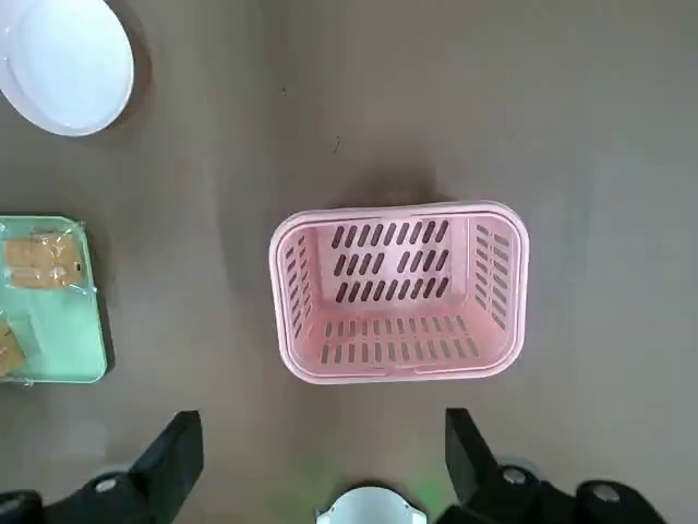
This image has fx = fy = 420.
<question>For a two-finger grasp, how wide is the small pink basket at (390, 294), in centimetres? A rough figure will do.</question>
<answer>27 centimetres</answer>
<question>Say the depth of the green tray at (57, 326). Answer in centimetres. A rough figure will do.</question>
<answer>65 centimetres</answer>
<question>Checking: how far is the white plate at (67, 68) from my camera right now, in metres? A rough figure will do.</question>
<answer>0.54 metres</answer>
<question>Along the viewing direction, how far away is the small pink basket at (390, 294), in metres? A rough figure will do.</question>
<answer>0.62 metres</answer>
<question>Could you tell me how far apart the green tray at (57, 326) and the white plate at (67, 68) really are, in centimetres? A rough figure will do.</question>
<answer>38 centimetres</answer>
